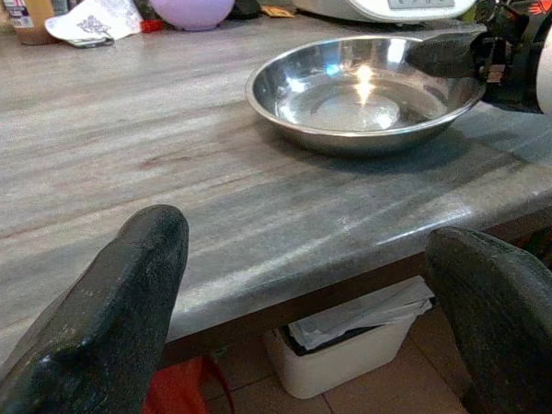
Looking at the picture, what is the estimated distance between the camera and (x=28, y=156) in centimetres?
23.9

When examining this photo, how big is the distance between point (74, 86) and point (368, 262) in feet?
1.09

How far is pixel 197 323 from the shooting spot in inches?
5.85

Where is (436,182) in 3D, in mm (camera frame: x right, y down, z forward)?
(93, -14, 213)

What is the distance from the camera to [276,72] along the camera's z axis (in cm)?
28.4

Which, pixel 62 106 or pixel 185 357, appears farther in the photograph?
pixel 62 106

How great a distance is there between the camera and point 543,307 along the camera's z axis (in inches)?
2.35

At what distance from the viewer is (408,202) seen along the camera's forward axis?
197mm

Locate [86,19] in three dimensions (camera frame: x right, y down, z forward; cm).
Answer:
(-26.6, -26.3, 51.8)

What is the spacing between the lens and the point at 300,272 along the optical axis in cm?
16.0

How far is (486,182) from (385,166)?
5.8cm

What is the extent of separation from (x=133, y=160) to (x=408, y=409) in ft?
2.65

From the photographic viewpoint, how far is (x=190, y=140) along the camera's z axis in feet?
0.84

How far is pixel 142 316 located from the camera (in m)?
0.07

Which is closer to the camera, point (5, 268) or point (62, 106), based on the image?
point (5, 268)

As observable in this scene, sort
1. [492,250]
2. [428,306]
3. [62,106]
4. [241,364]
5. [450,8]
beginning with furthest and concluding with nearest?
1. [241,364]
2. [428,306]
3. [450,8]
4. [62,106]
5. [492,250]

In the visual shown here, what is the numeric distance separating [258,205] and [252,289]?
0.06 meters
